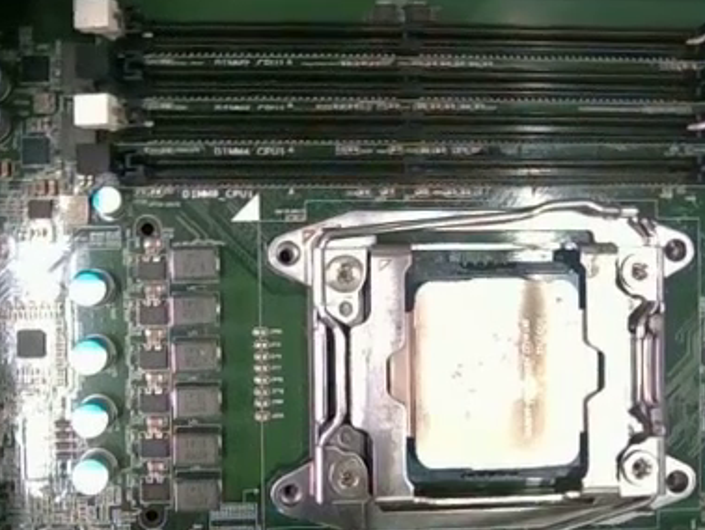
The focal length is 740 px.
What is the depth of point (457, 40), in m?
0.174
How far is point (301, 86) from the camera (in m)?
0.172
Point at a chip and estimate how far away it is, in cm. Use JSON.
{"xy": [491, 377], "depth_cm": 16.9}
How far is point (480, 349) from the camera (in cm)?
16.9
